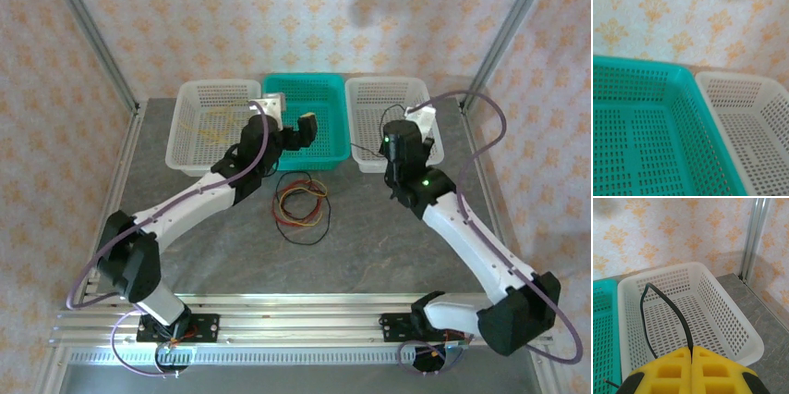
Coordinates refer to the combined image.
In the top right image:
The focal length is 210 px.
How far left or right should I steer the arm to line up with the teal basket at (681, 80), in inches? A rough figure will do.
It's 1 inch to the left.
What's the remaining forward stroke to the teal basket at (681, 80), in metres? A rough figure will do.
Around 0.38 metres forward.
